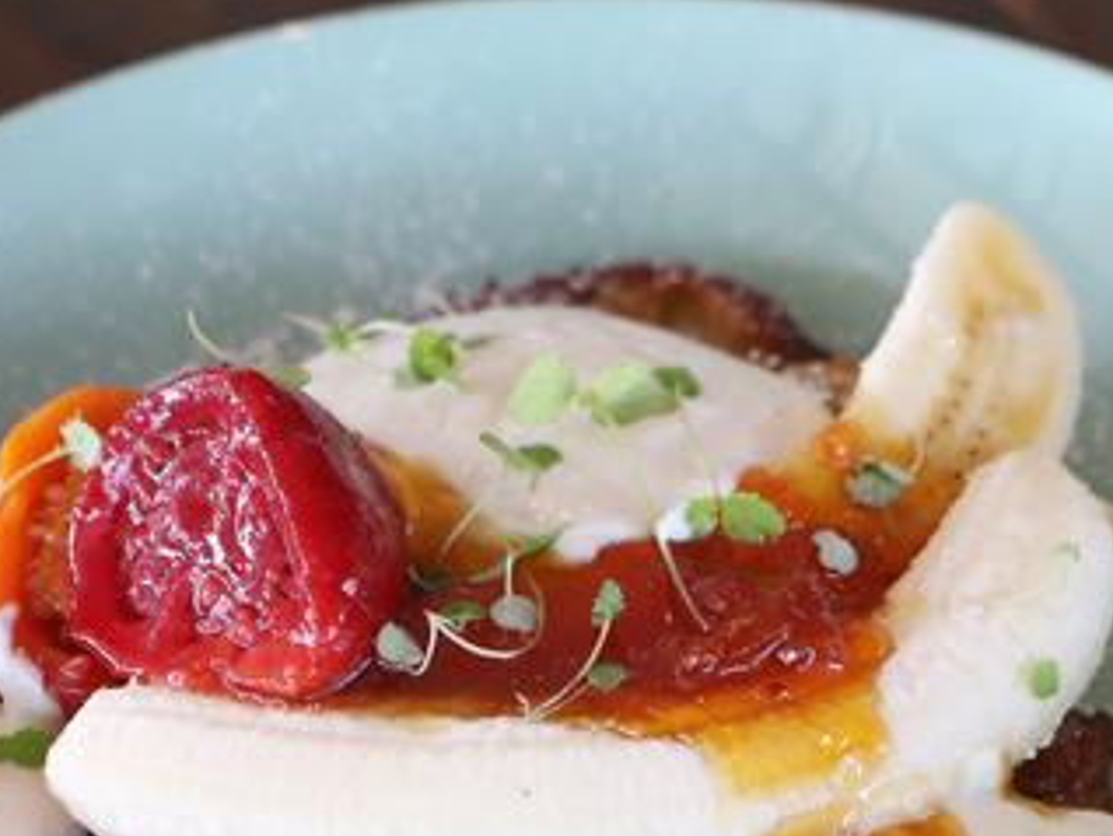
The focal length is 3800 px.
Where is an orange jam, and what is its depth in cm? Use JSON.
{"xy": [666, 613], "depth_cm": 49.9}
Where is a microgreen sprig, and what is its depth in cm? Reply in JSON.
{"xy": [593, 662], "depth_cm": 49.3}
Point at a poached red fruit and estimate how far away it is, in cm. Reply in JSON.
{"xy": [232, 540], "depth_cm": 49.5}
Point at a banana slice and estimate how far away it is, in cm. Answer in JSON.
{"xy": [603, 788], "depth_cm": 47.7}
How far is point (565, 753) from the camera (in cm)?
48.1
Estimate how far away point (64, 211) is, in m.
0.603
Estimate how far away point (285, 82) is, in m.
0.611
